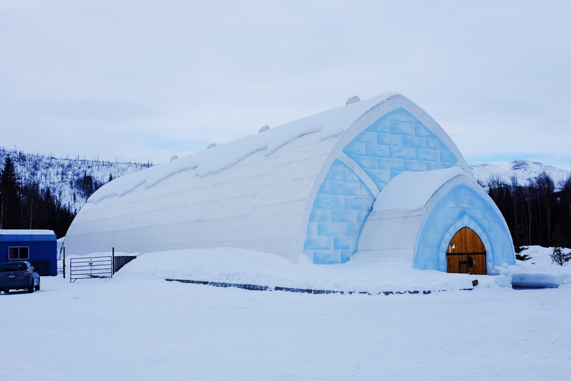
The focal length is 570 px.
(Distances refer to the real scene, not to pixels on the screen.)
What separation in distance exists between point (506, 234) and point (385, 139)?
7664 millimetres

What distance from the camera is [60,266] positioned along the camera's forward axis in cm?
4619

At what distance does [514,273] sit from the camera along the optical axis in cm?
2377

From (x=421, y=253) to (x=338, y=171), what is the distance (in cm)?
573

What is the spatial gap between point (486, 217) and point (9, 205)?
62.0 meters

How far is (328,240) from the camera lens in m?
26.8

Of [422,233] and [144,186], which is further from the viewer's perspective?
[144,186]

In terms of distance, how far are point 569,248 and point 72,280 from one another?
151 feet

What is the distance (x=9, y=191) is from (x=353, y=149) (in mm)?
62447

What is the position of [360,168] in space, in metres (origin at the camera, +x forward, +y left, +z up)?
(28.28, -3.75, 1.08)

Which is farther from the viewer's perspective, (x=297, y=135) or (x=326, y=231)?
(x=297, y=135)

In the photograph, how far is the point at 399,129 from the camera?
30.1m

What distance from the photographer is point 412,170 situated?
99.2ft

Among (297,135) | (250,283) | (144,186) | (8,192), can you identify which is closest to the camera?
(250,283)

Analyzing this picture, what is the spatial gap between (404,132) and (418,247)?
309 inches

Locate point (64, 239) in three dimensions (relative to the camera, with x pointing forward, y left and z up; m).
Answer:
(54.25, 21.19, -4.70)

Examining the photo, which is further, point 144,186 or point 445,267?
point 144,186

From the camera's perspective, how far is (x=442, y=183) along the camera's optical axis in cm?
2586

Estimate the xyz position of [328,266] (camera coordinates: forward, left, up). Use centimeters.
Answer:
(2603, -198, -349)

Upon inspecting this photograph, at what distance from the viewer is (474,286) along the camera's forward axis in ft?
69.1

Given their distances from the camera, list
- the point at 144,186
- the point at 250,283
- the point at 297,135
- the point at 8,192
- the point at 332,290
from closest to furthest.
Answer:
the point at 332,290, the point at 250,283, the point at 297,135, the point at 144,186, the point at 8,192

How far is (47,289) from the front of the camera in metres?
29.5

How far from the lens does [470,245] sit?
27172mm
